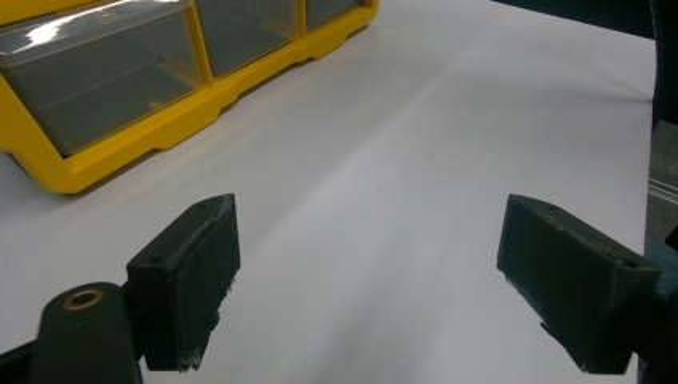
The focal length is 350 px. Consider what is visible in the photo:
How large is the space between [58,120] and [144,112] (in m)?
0.057

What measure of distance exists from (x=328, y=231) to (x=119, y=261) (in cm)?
12.9

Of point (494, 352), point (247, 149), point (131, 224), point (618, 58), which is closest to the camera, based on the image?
point (494, 352)

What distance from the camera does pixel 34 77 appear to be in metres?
0.190

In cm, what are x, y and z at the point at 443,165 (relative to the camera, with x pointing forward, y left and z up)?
(28.0, -8.4, 2.1)

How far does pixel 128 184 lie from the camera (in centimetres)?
24.9

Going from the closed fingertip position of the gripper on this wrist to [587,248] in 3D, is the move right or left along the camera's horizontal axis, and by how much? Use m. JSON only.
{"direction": "right", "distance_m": 0.042}

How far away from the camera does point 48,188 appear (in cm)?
21.9

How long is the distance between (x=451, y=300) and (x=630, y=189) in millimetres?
192

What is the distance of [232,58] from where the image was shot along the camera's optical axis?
0.987 ft

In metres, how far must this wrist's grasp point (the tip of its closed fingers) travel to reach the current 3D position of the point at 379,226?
0.126

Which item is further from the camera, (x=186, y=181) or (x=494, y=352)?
(x=186, y=181)

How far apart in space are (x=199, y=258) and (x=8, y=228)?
238mm

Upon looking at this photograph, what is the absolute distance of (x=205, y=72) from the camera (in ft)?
0.923

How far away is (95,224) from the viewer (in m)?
0.226

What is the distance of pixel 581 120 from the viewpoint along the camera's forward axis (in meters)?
0.333

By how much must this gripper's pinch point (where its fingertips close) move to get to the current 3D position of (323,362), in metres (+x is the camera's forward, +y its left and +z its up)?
(0.064, 0.018, -0.080)

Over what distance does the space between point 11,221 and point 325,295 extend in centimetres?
20.9

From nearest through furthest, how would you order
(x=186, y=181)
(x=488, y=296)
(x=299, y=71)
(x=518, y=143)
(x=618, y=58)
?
(x=488, y=296) < (x=186, y=181) < (x=518, y=143) < (x=299, y=71) < (x=618, y=58)

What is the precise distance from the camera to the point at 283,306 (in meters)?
0.196

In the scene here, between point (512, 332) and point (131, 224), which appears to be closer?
point (512, 332)

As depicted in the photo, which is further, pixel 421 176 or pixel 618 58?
pixel 618 58

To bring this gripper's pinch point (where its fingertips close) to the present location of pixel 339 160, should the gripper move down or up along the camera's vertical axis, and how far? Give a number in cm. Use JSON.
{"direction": "up", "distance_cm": 3.2}

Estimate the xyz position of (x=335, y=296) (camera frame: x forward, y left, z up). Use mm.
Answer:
(202, 3, -61)

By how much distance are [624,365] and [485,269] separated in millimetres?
153

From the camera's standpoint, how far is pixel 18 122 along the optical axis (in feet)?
0.617

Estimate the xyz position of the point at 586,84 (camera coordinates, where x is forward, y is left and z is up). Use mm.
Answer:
(378, -271, 119)
